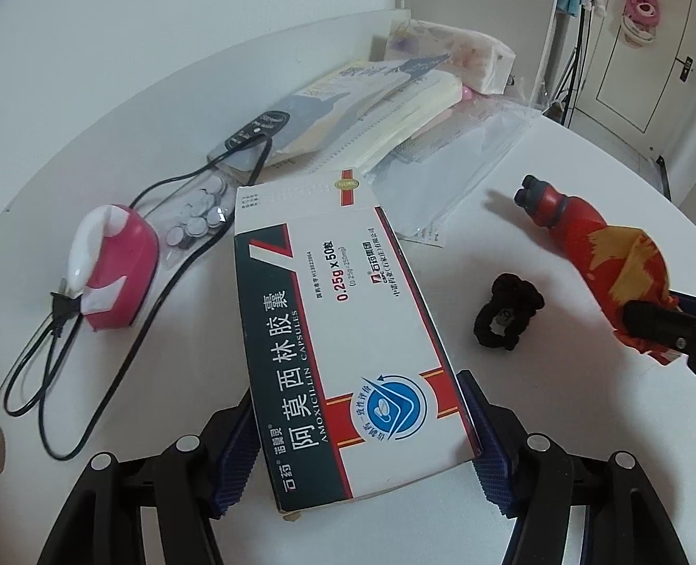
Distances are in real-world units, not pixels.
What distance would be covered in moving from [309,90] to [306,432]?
0.310 meters

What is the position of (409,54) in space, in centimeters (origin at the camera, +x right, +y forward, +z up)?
(6.5, 29.1, 25.8)

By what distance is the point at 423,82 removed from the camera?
244 millimetres

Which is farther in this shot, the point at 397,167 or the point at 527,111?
the point at 527,111

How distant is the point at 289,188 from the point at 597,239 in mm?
148

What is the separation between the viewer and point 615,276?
0.383 feet

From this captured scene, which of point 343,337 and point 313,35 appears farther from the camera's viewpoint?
point 313,35

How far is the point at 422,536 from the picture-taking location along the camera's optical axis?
0.114 metres

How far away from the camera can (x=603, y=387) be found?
0.471ft

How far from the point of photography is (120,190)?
0.207 metres

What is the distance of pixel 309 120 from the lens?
234 mm

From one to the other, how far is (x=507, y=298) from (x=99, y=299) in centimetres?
25.6

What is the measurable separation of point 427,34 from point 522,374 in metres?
0.340

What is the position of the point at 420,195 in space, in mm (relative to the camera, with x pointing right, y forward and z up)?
(54, 230, 66)

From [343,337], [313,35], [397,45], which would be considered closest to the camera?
[343,337]

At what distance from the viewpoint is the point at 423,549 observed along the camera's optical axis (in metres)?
0.110

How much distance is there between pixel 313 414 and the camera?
0.082 m

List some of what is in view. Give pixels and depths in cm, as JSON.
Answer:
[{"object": "wrapper", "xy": [625, 268], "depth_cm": 11.2}]
